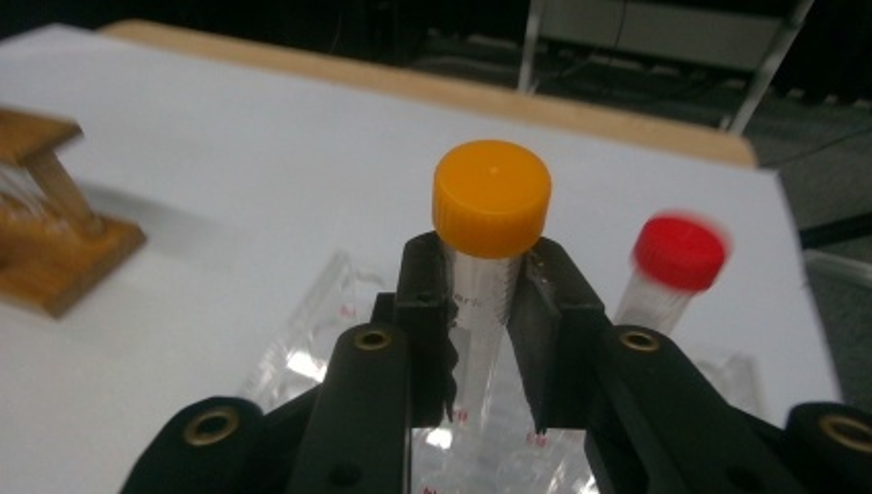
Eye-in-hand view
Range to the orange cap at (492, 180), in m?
about 0.064 metres
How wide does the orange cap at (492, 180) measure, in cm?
about 1.6 centimetres
